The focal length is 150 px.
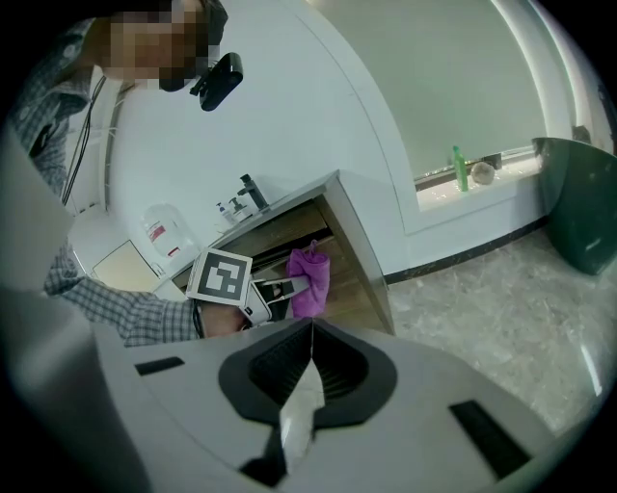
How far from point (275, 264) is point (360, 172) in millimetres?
548

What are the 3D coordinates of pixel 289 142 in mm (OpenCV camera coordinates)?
(-98, -470, 574)

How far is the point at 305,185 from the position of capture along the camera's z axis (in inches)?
26.28

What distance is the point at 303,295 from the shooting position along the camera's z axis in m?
0.26

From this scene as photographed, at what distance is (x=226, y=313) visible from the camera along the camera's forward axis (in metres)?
0.17

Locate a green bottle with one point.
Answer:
(460, 168)

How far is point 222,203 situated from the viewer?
81.2 centimetres

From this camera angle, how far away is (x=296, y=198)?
8.27 inches

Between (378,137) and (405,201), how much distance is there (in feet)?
1.03

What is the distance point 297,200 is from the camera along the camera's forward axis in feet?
0.69

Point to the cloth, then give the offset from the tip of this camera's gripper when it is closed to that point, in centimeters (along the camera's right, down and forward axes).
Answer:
(308, 273), offset (0.3, -0.2, 15.7)

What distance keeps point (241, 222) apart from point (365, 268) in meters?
0.74

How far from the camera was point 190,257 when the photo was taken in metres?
1.03

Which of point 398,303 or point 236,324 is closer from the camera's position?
point 236,324

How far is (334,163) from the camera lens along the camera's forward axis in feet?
1.93

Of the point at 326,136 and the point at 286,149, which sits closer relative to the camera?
the point at 326,136

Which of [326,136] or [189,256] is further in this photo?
[189,256]

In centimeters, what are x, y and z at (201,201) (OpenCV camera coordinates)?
(-75.8, -30.7, 83.5)

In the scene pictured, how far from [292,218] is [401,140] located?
61.2 centimetres
